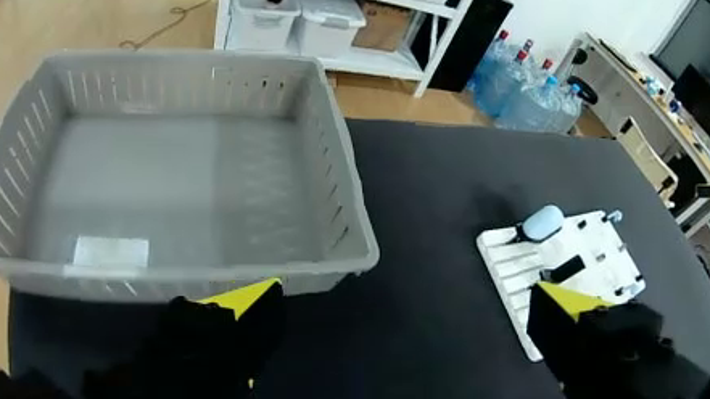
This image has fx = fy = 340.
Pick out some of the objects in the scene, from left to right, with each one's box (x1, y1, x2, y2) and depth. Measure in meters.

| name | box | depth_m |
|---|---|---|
| white metal shelf | [227, 32, 423, 82] | 1.837 |
| cardboard box | [353, 0, 412, 51] | 1.725 |
| large water bottle | [465, 29, 509, 93] | 1.971 |
| large water bottle | [475, 39, 533, 117] | 2.008 |
| white plastic board | [477, 211, 646, 362] | 0.409 |
| large water bottle | [496, 76, 562, 132] | 1.779 |

